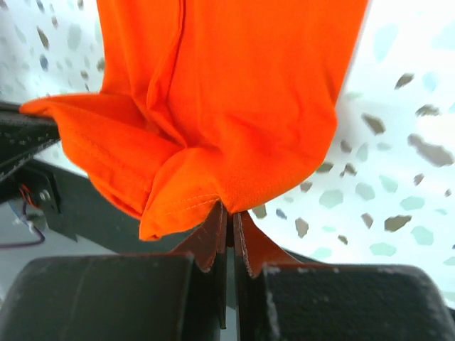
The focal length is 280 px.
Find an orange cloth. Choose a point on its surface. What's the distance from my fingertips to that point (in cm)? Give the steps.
Where the fingertips would meet: pixel (230, 208), depth ≈ 14.9 cm
Orange cloth: pixel (212, 109), depth ≈ 21.9 cm
Forward = object depth − fingertip depth = 21.9 − 14.9 = 7.0 cm
Right of the fingertips ≈ -1.5 cm
Down from the fingertips ≈ -6.9 cm
Distance = √(forward² + right² + down²) = √(7.0² + (-1.5)² + (-6.9)²) = 9.9 cm
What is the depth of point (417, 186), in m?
0.192
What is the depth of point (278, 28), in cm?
18.1
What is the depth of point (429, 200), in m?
0.193
